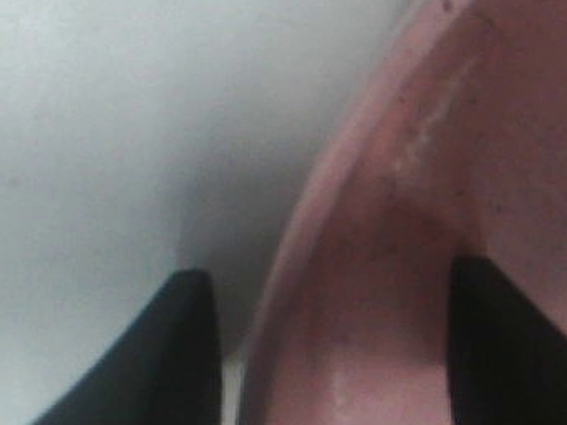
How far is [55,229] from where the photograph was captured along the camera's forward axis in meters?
0.123

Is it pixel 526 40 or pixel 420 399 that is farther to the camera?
pixel 420 399

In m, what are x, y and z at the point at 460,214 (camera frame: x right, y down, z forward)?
(0.024, 0.000, 0.114)

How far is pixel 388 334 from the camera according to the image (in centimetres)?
12.1

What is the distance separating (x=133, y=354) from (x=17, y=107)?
39 mm

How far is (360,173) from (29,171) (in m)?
0.047

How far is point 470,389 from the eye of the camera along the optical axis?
112 millimetres

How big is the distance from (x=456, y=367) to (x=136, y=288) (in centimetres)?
4.8

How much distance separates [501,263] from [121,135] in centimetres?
5.6

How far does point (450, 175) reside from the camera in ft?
0.366

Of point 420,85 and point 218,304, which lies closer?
point 420,85

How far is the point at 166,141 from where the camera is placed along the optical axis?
118mm

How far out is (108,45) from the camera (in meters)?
0.113

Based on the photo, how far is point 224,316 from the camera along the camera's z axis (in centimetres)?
12.9

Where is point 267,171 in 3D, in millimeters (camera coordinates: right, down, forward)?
(-2, -6, 121)

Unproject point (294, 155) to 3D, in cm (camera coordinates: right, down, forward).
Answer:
(0.2, -0.8, 12.1)

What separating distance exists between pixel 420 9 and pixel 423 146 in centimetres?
1.9

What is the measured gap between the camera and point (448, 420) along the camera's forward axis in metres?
0.127

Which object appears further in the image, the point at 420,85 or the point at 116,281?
the point at 116,281

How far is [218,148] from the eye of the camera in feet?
0.391
